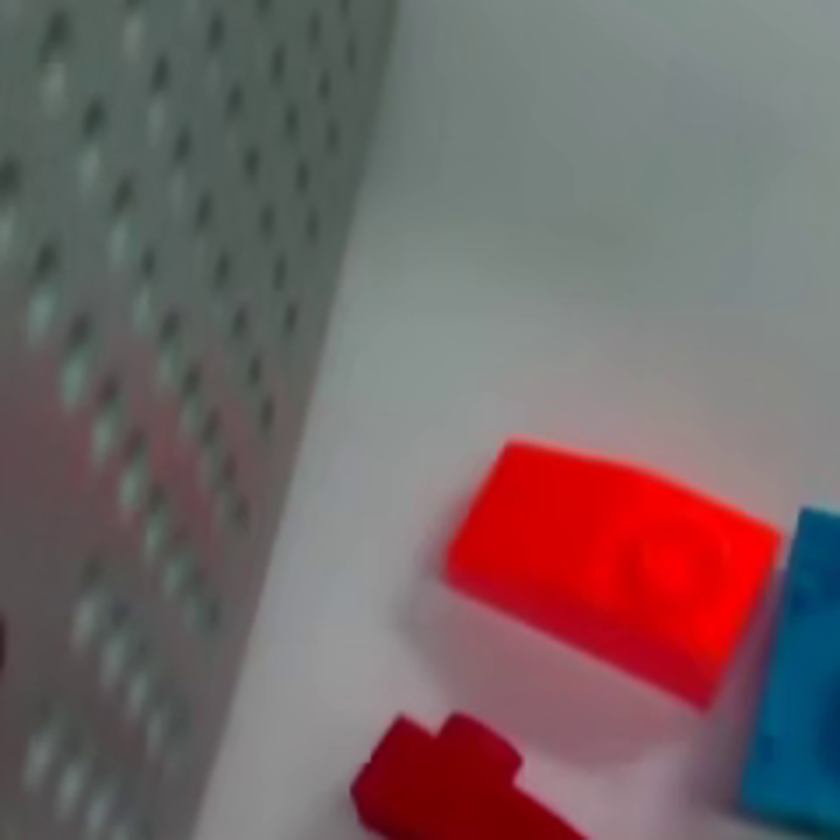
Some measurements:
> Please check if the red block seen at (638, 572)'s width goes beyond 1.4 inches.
No
